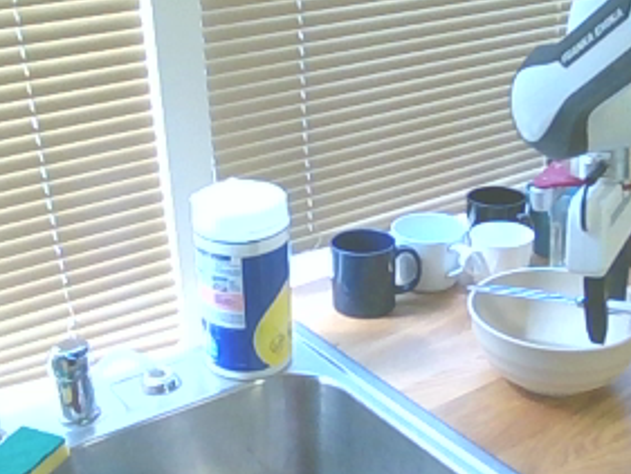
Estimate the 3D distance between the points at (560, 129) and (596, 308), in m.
0.249
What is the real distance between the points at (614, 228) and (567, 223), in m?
0.060
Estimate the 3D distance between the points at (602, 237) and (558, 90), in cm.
18.0
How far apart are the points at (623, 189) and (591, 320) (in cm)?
13.6
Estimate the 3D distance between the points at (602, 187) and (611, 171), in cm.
1.9
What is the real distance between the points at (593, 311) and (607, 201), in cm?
12.8
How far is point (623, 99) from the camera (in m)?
0.721
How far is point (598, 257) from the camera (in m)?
0.823
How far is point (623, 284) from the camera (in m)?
0.964
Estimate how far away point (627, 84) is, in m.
0.651
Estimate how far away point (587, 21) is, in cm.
66.3
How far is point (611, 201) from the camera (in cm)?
83.7
